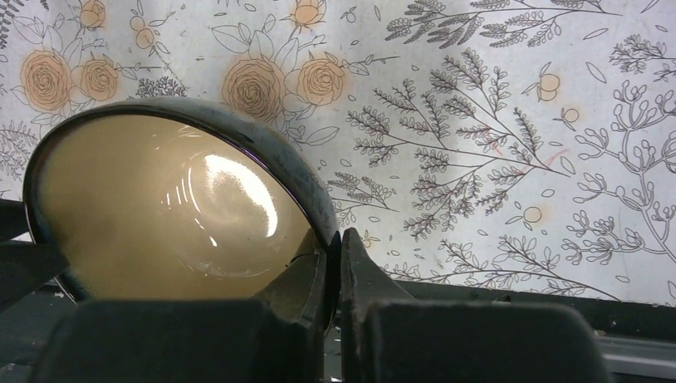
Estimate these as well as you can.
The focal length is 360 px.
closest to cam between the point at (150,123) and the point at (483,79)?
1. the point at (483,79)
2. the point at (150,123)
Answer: 2.
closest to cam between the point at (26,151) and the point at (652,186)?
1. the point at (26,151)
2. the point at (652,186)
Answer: 2.
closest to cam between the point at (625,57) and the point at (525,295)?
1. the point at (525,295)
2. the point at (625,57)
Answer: 2.
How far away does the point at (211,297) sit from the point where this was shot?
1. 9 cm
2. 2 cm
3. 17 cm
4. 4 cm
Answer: 3.
